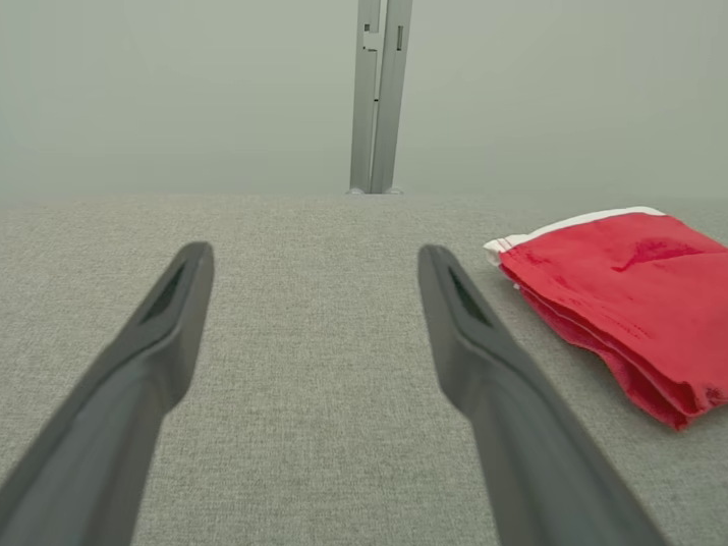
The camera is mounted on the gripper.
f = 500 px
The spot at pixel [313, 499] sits 0.229 m from the camera.
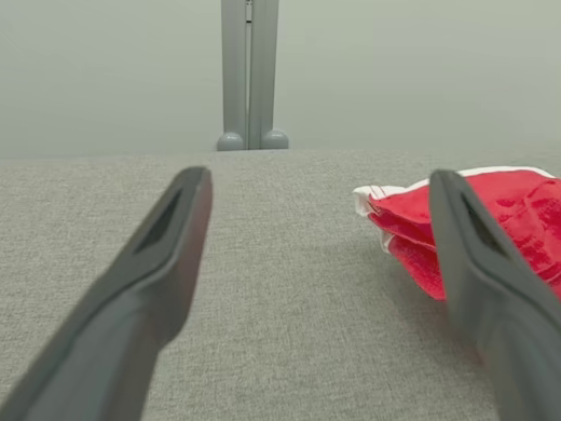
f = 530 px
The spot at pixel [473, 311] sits 0.085 m from the camera.
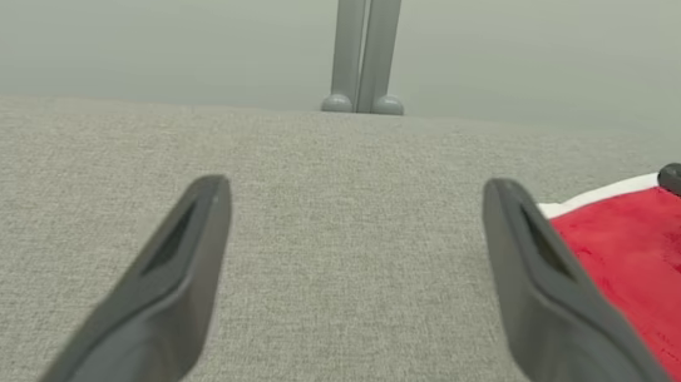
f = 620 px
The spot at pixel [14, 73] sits 0.731 m from the camera.
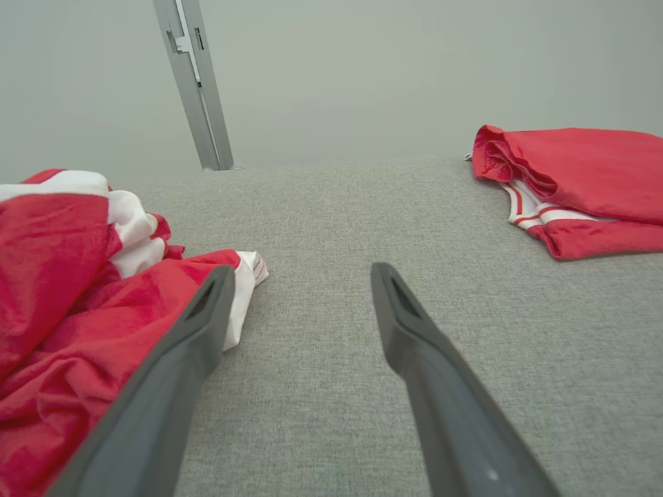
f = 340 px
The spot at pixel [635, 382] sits 0.178 m from the camera.
